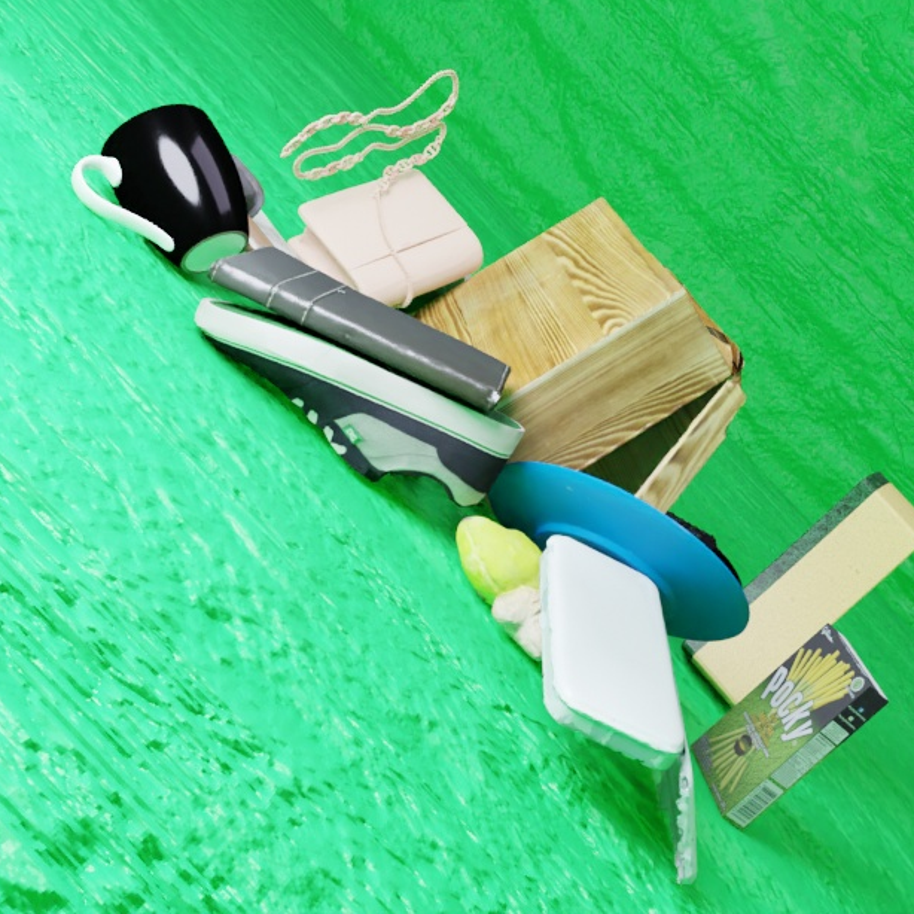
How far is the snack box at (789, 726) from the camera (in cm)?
103.7
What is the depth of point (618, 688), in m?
0.851
